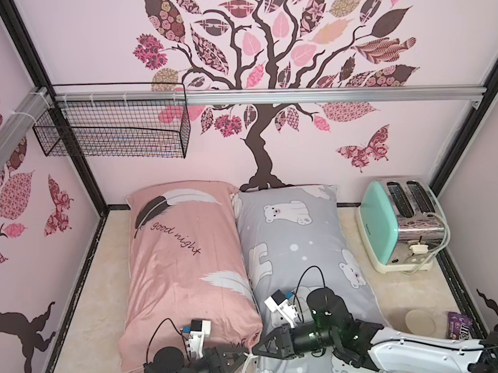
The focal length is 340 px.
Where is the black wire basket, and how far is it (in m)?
(119, 123), 0.978 m
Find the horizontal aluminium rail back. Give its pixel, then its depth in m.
(126, 95), 0.927 m
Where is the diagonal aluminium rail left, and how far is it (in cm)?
(35, 105), 84.6 cm
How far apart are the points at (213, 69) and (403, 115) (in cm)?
58.2
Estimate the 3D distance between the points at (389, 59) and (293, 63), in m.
0.253
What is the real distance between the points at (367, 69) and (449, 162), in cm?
43.6
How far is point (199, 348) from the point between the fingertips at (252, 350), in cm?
11.5
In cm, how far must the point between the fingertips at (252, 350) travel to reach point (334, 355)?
19.0
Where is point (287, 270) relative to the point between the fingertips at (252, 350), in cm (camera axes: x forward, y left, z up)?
13.7, -9.4, 16.2
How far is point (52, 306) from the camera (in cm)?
97.4
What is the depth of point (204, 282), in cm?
86.0
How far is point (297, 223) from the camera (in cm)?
96.2
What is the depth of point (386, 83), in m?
0.952
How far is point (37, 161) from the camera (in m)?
0.851
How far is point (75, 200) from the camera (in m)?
1.097
